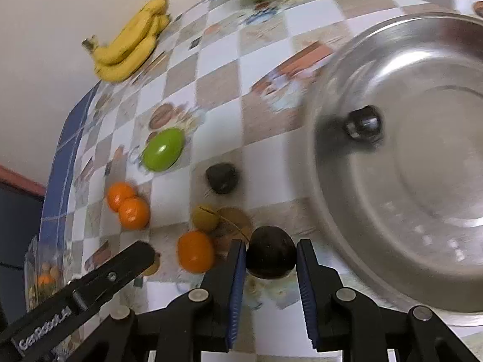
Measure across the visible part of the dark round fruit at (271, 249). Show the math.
True size ≈ 2.7 cm
Endpoints: (271, 226), (271, 279)
Size in the image = 279 - 226 = 53 px
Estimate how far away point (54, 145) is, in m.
0.764
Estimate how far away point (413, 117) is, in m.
0.168
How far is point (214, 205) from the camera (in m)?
0.230
